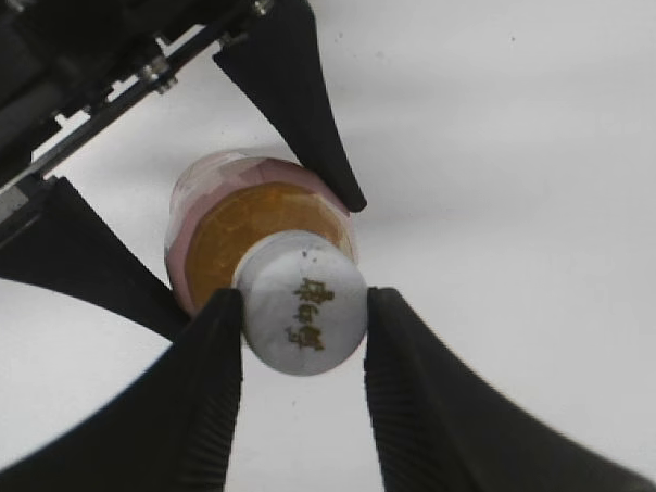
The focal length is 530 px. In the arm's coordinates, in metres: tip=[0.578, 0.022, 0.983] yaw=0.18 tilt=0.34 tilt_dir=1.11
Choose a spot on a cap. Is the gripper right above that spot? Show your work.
Cap: at (303, 317)
Going straight down, the gripper lands at: (306, 329)
Error right in the picture ≈ -0.002 m
Error up in the picture ≈ 0.004 m
Picture right, in the arm's axes = (cos(yaw), sin(yaw)) = (cos(0.18), sin(0.18)) = (0.984, 0.179)
Picture up, in the arm's axes = (-sin(yaw), cos(yaw)) = (-0.179, 0.984)
Move = error right × picture right + error up × picture up = -0.002 × (0.984, 0.179) + 0.004 × (-0.179, 0.984) = (-0.003, 0.004) m
Goal = tip + move = (0.578, 0.022) + (-0.003, 0.004) = (0.575, 0.026) m
Length of the move = √((-0.003)² + 0.004²) = 0.005 m
Lined up (within 0.02 m)? 0.005 < 0.02, so yes
